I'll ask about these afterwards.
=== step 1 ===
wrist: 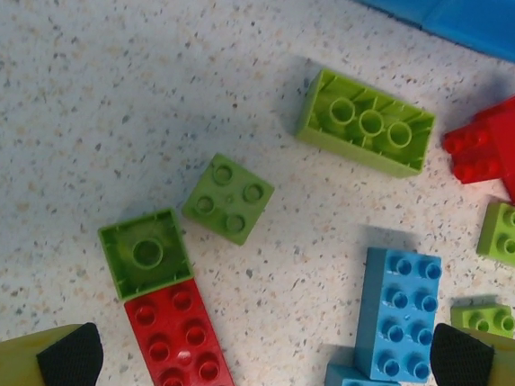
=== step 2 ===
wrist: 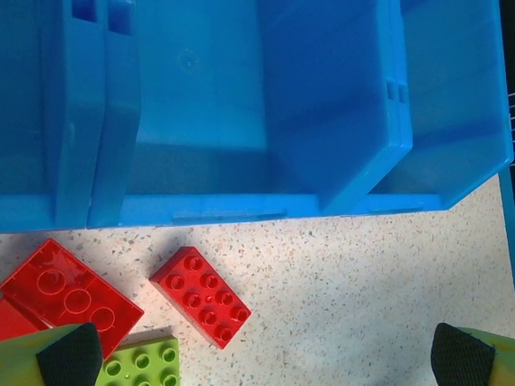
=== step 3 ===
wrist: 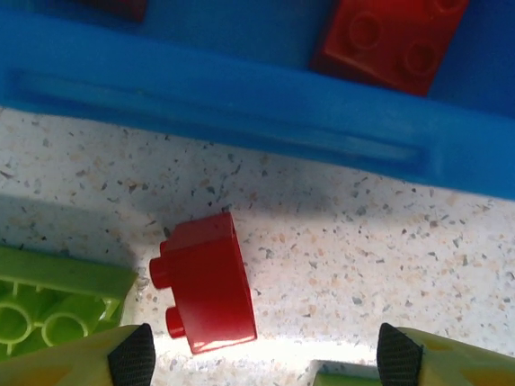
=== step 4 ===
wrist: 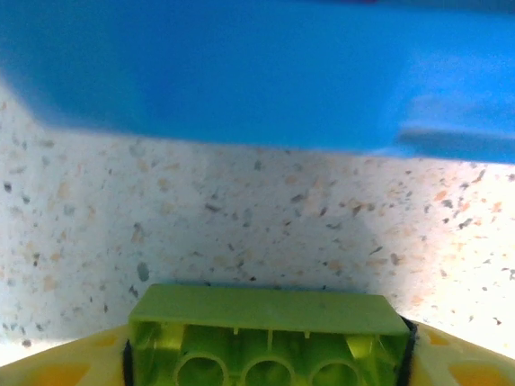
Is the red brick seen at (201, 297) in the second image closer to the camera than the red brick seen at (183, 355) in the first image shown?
No.
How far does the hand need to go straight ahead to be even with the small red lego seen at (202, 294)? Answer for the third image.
About 0.007 m.
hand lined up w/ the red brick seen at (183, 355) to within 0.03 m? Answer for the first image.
No.
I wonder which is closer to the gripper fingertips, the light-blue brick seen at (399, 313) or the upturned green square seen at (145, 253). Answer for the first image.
The upturned green square.
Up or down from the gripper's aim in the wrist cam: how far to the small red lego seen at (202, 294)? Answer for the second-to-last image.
Up by 0.011 m.
